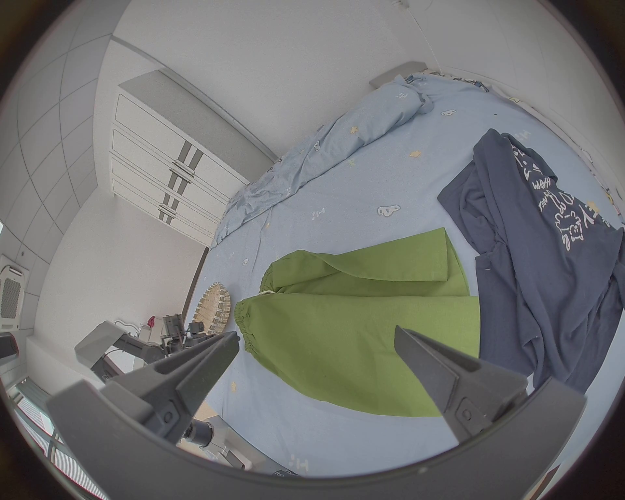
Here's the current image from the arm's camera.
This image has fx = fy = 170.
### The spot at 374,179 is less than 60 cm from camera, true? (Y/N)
Y.

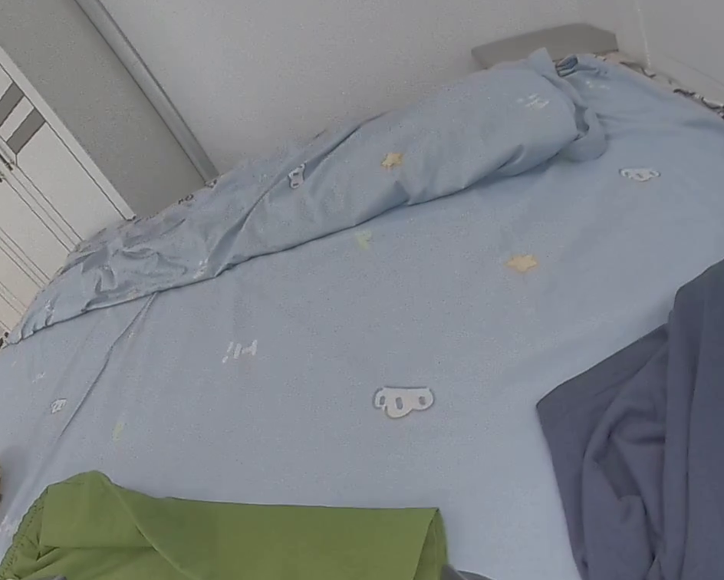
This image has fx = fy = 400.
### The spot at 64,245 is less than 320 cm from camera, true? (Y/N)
Y.

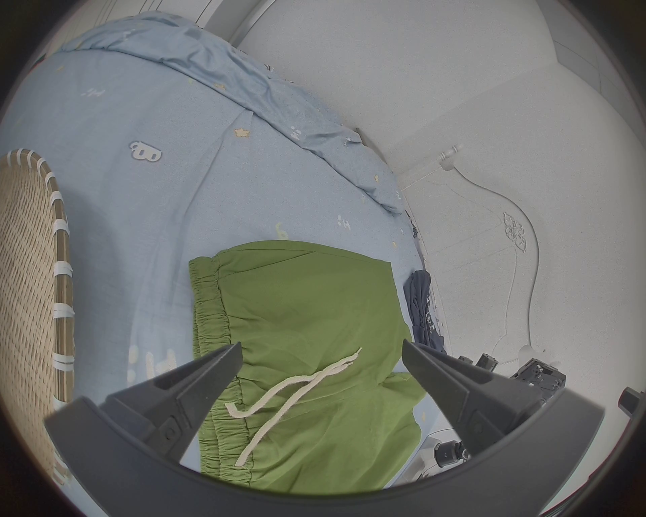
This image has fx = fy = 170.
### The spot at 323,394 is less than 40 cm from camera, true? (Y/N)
Y.

